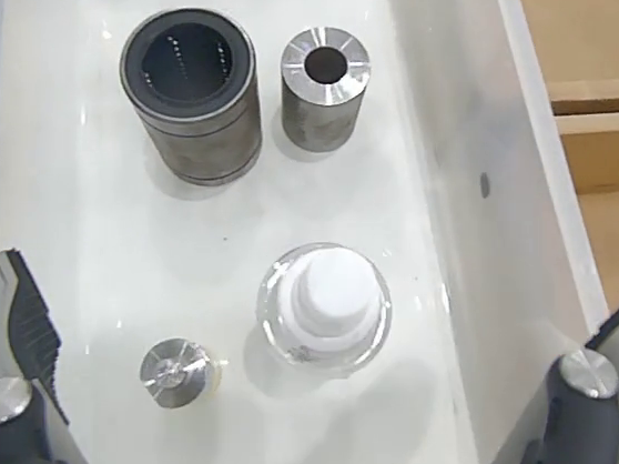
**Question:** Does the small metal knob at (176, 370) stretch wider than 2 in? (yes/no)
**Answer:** no

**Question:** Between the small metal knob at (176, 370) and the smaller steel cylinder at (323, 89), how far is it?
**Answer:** Looks like 4.9 in.

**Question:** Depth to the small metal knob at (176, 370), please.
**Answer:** I'd estimate 7.5 in.

